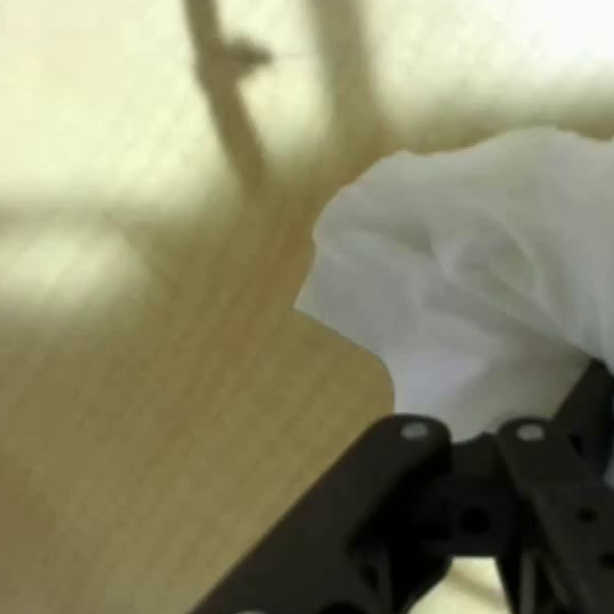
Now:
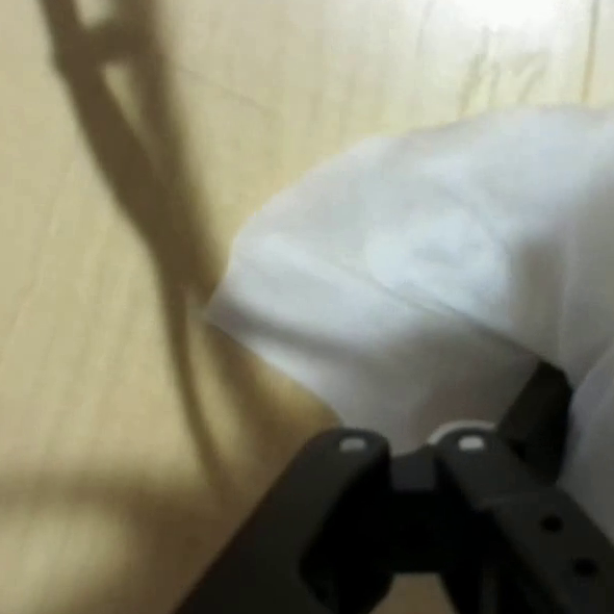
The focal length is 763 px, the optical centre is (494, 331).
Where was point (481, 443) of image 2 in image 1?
on the gripper
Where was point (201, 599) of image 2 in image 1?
on the gripper
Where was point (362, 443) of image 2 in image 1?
on the gripper
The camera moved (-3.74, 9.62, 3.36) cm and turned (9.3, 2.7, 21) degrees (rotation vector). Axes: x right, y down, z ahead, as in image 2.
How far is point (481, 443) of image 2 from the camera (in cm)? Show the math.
Same point in image 1: it moves with the camera, so can't triangulate
Estimated depth ~ 12.4 cm
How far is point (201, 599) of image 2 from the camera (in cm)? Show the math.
Same point in image 1: it moves with the camera, so can't triangulate
Estimated depth ~ 8.9 cm
